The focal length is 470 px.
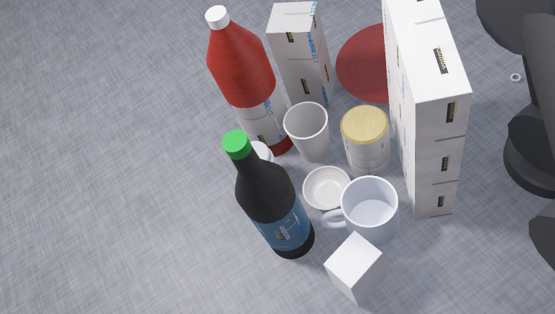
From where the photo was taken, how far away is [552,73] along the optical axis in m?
0.472

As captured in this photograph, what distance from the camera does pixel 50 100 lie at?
43.20 inches

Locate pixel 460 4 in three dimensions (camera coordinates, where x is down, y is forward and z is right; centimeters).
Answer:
(-30.3, 94.2, 36.5)

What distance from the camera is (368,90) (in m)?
0.879

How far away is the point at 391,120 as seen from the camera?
0.826m

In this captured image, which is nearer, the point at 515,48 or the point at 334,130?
the point at 515,48

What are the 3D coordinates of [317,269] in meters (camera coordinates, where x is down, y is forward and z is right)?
(0.177, 0.741, 0.063)

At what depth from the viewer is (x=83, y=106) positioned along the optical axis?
1060 mm

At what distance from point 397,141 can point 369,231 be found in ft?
0.594

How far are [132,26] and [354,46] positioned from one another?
566mm

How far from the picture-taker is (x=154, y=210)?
87.1 centimetres

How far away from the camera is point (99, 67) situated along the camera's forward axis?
1113 mm

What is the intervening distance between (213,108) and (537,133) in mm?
586

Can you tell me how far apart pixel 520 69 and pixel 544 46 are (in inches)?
15.15

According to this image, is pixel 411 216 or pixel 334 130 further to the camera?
pixel 334 130

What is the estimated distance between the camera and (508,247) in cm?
68.9

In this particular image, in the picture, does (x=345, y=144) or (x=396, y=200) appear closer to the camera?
(x=396, y=200)
